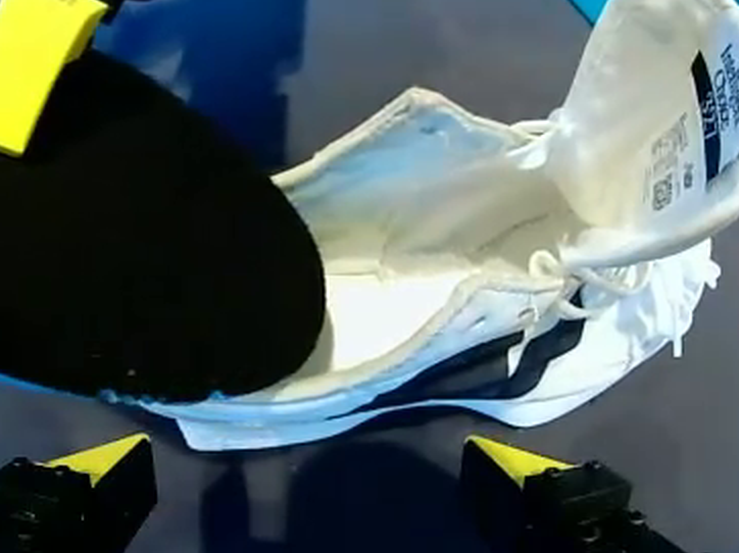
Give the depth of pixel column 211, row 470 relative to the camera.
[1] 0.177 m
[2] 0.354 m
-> [1]
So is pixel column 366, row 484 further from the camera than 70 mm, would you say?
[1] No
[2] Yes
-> [2]
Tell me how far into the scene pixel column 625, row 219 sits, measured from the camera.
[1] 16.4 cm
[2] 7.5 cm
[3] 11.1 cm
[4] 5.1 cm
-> [3]
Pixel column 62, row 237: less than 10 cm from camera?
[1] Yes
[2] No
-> [1]
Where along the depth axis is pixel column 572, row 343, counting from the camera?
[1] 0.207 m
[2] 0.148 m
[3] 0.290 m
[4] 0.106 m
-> [2]
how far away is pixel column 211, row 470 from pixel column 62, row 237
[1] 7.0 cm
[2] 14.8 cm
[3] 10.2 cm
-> [2]
